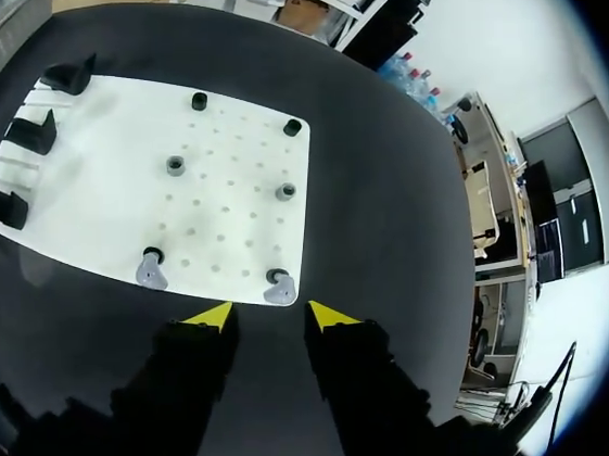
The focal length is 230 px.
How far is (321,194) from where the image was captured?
0.639ft

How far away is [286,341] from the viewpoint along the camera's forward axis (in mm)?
154

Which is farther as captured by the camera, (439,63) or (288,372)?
(439,63)

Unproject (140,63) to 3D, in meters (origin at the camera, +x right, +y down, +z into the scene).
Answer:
(-0.151, -0.159, 0.133)

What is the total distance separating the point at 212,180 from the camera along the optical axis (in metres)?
0.145

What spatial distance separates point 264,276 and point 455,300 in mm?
308

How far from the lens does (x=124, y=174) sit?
11.5 centimetres

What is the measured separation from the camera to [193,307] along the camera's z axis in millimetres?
129

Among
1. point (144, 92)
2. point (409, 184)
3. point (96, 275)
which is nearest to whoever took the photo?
point (96, 275)

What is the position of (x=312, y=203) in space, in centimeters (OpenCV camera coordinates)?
(0.6, -2.0, 18.8)

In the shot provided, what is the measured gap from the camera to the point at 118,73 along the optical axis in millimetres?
121

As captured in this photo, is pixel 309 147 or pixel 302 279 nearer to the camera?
pixel 302 279

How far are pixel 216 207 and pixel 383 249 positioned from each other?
0.526ft

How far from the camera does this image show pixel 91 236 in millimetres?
98

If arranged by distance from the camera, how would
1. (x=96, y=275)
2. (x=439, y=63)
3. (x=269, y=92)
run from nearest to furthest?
(x=96, y=275) → (x=269, y=92) → (x=439, y=63)

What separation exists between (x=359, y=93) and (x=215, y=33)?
20.2 centimetres

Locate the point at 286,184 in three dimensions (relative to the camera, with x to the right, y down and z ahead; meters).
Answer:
(-0.013, -0.031, 0.159)

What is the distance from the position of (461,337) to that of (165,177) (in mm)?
458

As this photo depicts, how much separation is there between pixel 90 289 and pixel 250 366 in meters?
0.122

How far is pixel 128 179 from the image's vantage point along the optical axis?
116 millimetres

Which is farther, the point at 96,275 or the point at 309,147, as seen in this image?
the point at 309,147

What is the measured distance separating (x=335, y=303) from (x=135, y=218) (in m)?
0.162

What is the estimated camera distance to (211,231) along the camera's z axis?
0.455 feet
